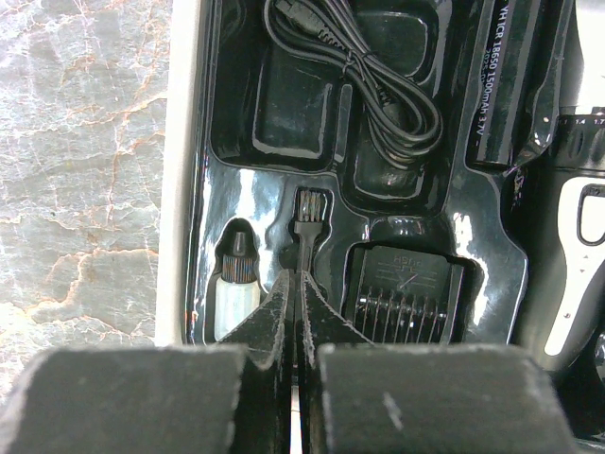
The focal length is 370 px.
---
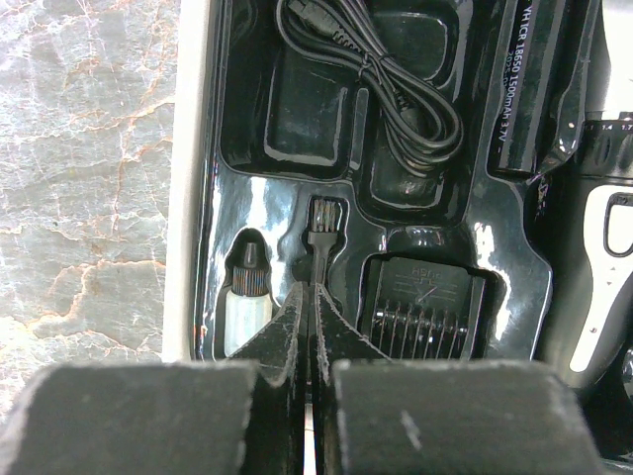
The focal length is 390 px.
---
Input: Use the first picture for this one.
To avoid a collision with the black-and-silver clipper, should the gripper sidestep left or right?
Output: Left.
